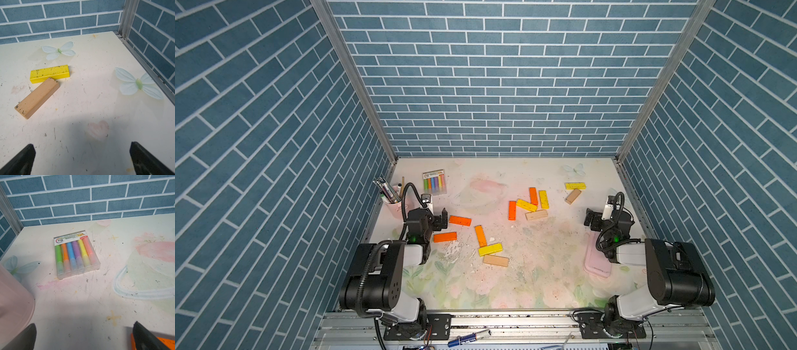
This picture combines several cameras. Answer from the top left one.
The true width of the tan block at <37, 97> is 1.3 inches.
